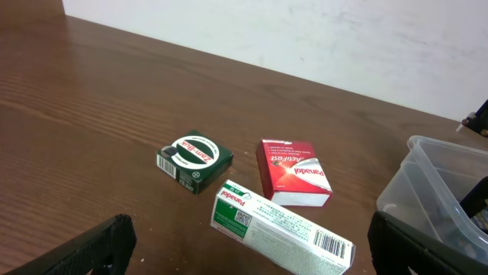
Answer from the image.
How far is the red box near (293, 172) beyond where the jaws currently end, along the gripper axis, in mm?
About 172 millimetres.
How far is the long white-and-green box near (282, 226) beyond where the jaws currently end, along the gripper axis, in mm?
About 82 millimetres.
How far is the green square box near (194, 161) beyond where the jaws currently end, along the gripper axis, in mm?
About 167 millimetres.
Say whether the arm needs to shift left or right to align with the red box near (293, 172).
Right.
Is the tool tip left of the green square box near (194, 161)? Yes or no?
No.
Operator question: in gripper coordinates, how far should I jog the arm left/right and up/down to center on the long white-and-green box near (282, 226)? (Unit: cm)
3.1 centimetres right, 8.4 centimetres down.
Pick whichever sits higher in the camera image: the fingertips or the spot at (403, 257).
The fingertips.
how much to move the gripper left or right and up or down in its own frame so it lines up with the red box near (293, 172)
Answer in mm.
56 millimetres right, 91 millimetres down.
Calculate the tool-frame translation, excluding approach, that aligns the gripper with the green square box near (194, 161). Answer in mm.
57 millimetres left, 73 millimetres down.
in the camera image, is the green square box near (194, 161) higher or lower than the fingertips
Higher.
